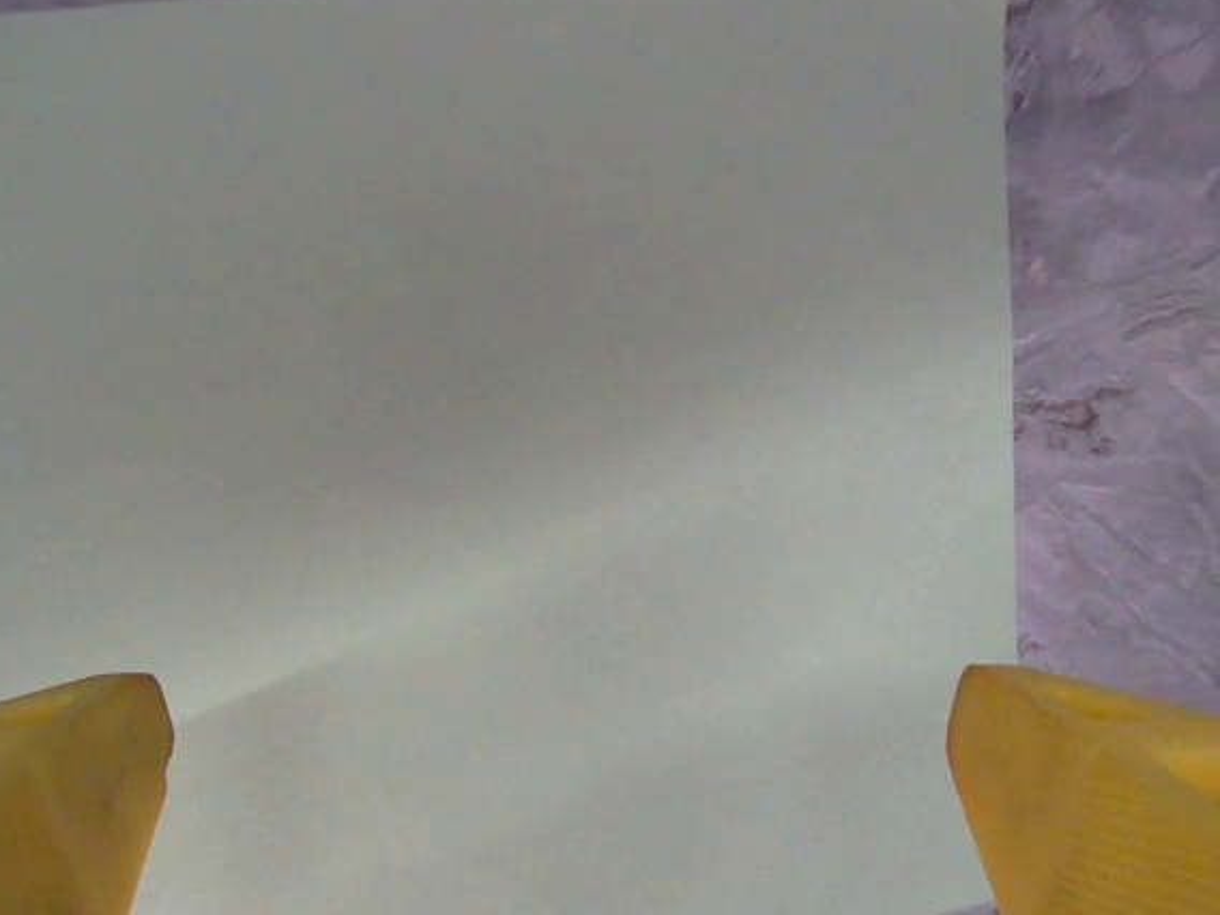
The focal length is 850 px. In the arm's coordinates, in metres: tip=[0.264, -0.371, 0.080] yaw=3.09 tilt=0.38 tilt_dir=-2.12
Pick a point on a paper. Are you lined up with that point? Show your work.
Paper: pixel (469, 376)
Spot straight below the gripper: (492, 558)
Error right in the picture ≈ -0.004 m
Error up in the picture ≈ 0.033 m
Picture right, in the arm's axes = (cos(yaw), sin(yaw)) = (cos(3.09), sin(3.09)) = (-0.999, 0.052)
Picture up, in the arm's axes = (-sin(yaw), cos(yaw)) = (-0.052, -0.999)
Move = error right * picture right + error up * picture up = -0.004 * (-0.999, 0.052) + 0.033 * (-0.052, -0.999) = (0.002, -0.033) m
New position = tip + move = (0.264, -0.371) + (0.002, -0.033) = (0.266, -0.404) m
Length of the move = sqrt(0.002^2 + (-0.033)^2) = 0.033 m
Lined up (within 0.02 m)? 0.033 >= 0.02, so no
